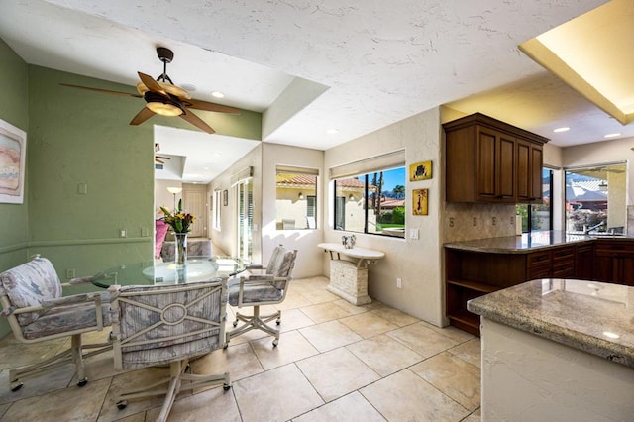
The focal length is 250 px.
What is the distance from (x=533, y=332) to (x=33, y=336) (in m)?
2.88

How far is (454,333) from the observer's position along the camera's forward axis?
8.84ft

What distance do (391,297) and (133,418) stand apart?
290 cm

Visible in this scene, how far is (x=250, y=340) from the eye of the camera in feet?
8.37

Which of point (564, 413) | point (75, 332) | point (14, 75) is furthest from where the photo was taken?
point (14, 75)

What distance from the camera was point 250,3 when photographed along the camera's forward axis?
149 cm

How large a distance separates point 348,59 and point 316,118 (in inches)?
49.8

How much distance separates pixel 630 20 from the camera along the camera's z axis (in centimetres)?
187

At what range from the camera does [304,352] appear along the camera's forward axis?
2.33 m

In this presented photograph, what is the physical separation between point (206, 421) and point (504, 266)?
300 centimetres

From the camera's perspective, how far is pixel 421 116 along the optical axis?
3047mm

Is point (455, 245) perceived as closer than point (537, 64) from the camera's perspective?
No

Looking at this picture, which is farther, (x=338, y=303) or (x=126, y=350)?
(x=338, y=303)

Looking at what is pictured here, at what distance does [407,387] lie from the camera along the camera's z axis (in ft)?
6.13

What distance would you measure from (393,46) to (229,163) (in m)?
5.40

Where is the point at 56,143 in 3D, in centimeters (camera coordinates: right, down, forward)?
(-311, -81, 297)

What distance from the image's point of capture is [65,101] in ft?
9.86

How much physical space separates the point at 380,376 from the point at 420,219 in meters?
1.78

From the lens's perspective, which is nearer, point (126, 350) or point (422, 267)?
point (126, 350)

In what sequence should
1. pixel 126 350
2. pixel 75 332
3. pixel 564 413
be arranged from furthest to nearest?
pixel 75 332, pixel 126 350, pixel 564 413

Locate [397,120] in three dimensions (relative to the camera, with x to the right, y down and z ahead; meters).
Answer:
(1.08, -1.21, 3.32)

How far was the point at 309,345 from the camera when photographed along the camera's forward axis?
2449 mm

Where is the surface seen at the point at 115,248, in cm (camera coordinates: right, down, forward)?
(-265, 49, 326)
